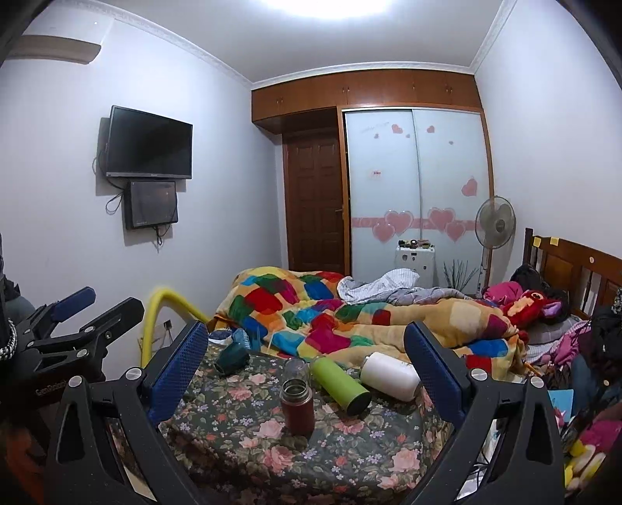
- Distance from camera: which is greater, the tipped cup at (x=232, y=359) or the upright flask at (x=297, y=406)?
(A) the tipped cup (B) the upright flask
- (A) the tipped cup
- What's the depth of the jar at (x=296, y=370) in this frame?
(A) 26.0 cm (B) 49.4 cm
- (B) 49.4 cm
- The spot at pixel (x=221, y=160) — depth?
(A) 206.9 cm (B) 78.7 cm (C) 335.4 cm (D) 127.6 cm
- (A) 206.9 cm
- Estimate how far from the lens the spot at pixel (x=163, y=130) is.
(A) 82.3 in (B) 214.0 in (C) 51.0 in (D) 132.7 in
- (C) 51.0 in
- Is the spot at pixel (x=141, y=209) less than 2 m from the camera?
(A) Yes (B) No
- (A) Yes
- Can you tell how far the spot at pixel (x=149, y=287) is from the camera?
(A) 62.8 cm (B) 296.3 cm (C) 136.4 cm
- (C) 136.4 cm
